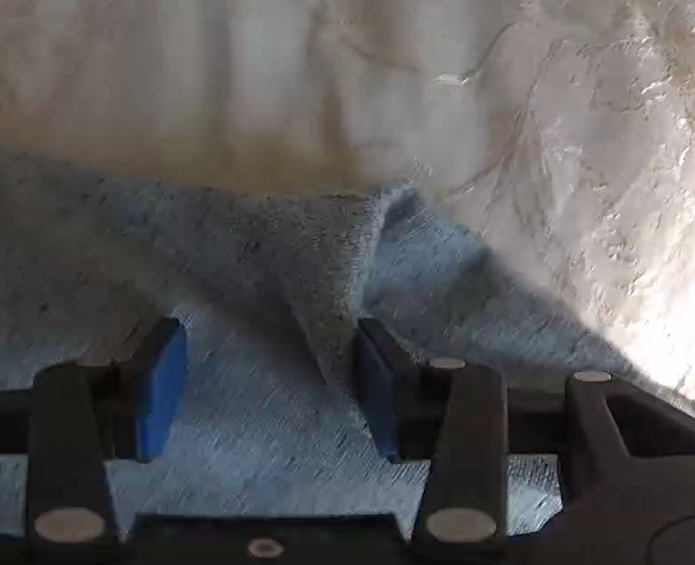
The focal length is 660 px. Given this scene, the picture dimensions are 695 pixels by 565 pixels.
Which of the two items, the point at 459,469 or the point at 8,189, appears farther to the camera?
the point at 8,189

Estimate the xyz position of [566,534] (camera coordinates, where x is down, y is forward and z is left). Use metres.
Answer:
(0.025, 0.060, -0.022)

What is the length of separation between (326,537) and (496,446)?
2.6 centimetres

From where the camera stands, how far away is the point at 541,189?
0.587 feet

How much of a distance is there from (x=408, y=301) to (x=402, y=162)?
0.155ft

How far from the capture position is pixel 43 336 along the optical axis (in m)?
0.14

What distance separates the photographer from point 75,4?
19.1 centimetres

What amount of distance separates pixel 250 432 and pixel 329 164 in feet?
0.25

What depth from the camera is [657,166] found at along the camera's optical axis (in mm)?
182

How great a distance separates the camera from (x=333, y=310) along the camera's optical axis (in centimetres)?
13.7

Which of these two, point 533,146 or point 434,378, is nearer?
point 434,378

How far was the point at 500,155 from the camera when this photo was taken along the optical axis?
7.12 inches

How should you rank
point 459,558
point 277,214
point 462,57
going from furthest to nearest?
1. point 462,57
2. point 277,214
3. point 459,558

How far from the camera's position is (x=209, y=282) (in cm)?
14.6

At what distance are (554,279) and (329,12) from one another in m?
0.10

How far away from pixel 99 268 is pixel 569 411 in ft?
0.35

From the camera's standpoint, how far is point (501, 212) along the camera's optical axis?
6.96 inches

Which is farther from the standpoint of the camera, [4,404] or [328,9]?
[328,9]

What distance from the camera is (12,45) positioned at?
0.19m

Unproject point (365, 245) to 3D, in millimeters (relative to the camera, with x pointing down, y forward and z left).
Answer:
(-8, 139, -4)

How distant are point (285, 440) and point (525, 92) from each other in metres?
0.12

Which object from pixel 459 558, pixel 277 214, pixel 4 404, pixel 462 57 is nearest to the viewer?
pixel 459 558

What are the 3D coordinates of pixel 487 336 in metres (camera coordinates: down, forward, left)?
(0.013, 0.148, -0.032)
